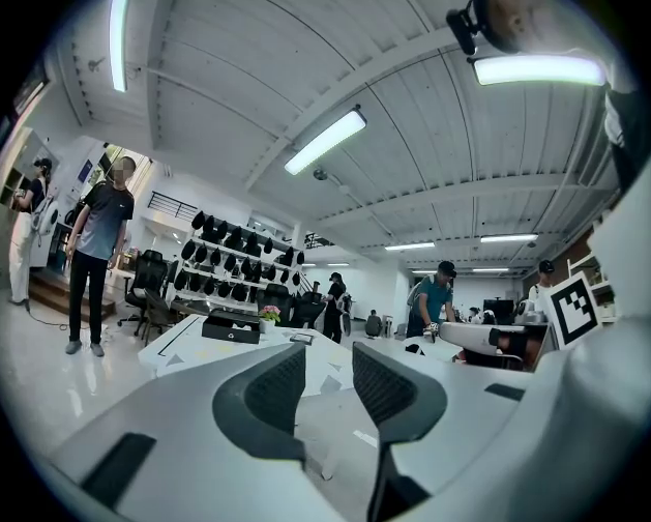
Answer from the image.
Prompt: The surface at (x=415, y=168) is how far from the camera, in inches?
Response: 71.3 inches.

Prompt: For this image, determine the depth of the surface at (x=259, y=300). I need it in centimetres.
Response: 190.8 centimetres.

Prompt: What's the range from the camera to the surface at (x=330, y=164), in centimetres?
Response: 211.5 centimetres.

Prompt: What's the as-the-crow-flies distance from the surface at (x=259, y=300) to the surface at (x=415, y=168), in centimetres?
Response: 276.8 centimetres.

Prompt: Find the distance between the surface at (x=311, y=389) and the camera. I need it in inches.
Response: 14.7 inches.

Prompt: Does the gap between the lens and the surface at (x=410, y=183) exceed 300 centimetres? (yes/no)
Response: No.

